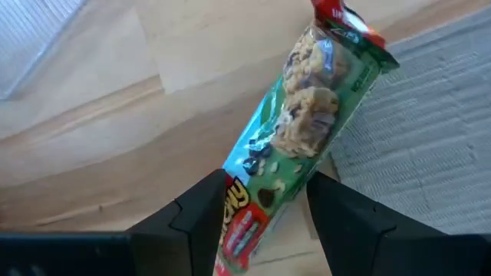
Please give the horizontal and the vertical move that line up the jaws with the green-wrapped bar @ (308, 131). (in cm)

1.1 cm to the right, 2.9 cm up

Can you tell how far the green-wrapped bar @ (308, 131) is from the camera in cm?

8.4 cm

